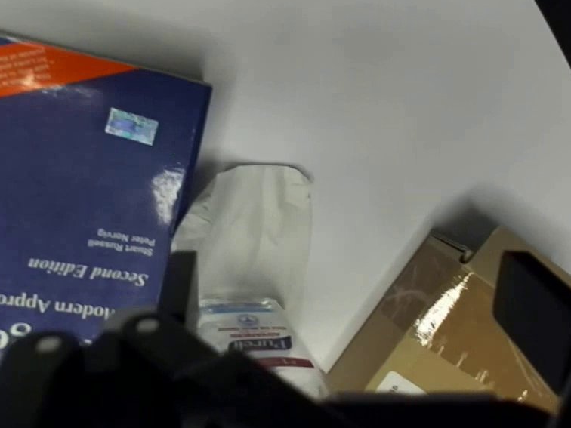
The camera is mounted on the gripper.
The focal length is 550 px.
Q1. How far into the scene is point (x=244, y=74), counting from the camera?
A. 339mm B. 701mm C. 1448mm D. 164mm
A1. A

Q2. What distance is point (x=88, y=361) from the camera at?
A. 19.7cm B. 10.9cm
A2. B

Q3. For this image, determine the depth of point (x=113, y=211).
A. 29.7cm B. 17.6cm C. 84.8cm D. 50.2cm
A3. A

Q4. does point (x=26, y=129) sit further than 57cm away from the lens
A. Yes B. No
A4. B

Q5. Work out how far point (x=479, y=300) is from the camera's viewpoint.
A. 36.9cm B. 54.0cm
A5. A

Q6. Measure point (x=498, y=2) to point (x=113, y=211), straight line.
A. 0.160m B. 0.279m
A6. B

